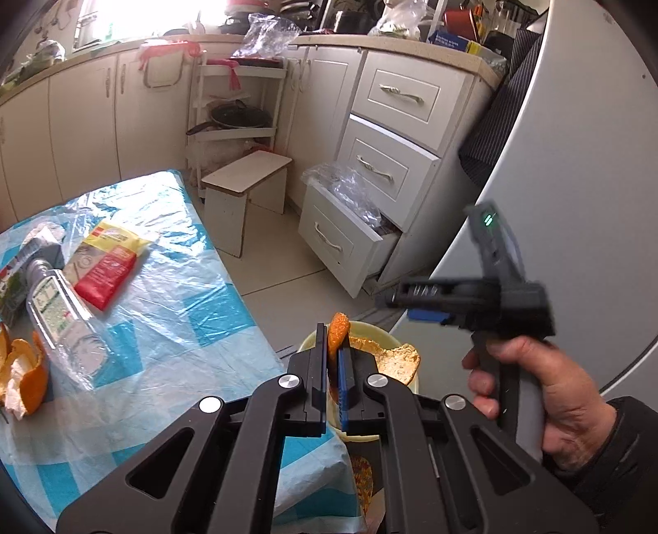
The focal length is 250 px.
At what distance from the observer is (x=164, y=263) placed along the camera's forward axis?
0.23 m

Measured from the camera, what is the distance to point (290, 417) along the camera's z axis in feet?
0.22

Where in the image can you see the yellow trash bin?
(387, 335)

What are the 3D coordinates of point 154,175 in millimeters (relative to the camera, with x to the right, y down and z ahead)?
(-304, -162, 350)

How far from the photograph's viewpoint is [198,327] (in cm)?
19.2

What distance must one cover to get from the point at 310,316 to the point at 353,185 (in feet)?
1.31

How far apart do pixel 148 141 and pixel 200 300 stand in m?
1.13

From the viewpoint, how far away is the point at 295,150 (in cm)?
93.0

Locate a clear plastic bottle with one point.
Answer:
[62, 312]

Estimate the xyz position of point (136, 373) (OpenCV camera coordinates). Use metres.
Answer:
(-0.151, 0.085, 0.146)

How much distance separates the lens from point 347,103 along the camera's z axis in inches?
25.48

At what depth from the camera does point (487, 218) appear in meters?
0.16

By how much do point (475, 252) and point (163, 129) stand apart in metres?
1.25

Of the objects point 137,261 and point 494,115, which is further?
point 494,115

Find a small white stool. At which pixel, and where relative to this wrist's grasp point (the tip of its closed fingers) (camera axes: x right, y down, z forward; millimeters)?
(247, 185), offset (-242, -283, 586)

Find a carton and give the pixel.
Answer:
(25, 263)

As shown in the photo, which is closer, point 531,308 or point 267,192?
point 531,308

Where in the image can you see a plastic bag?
(351, 194)

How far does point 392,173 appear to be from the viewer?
603mm

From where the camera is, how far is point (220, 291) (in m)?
0.23

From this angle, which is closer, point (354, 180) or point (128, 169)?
point (354, 180)

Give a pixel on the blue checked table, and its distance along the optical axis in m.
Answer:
(185, 296), 0.211 m

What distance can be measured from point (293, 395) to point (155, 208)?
13.36 inches
